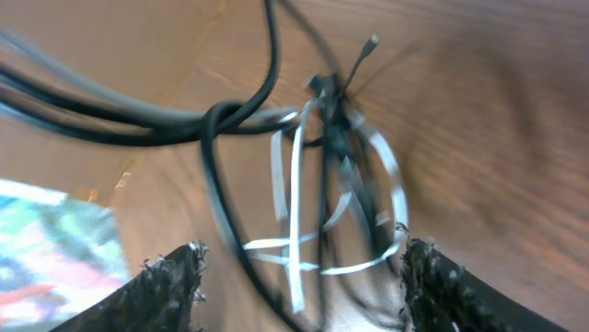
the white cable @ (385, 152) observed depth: 0.338 metres
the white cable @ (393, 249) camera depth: 0.297 metres
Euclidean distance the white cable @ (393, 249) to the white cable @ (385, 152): 0.106 metres
